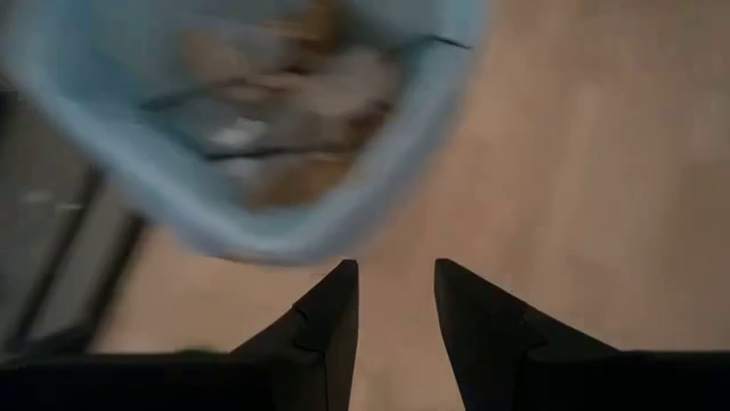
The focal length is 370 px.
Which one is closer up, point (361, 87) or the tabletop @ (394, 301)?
Looks like point (361, 87).

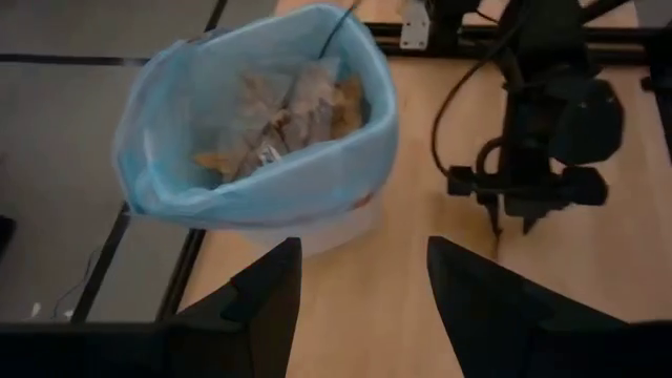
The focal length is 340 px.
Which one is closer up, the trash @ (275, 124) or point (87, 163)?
Looks like the trash @ (275, 124).

